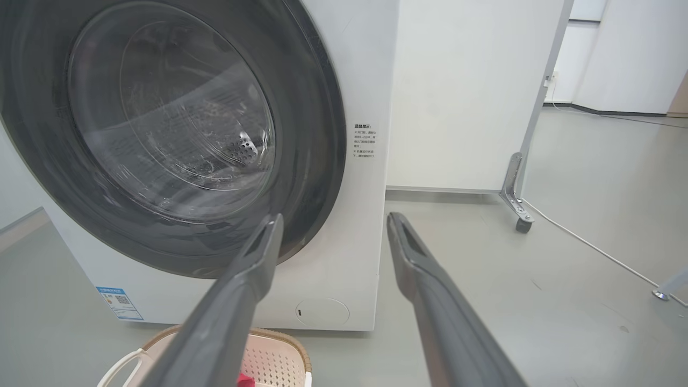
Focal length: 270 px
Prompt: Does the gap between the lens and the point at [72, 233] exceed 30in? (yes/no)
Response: No

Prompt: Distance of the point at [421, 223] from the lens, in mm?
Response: Around 1002mm.

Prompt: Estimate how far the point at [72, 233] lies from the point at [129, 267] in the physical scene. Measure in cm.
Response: approx 11.5cm

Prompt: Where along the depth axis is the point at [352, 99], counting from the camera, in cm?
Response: Somewhere near 34.6cm.

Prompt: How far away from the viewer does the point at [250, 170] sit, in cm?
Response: Roughly 43.4cm.

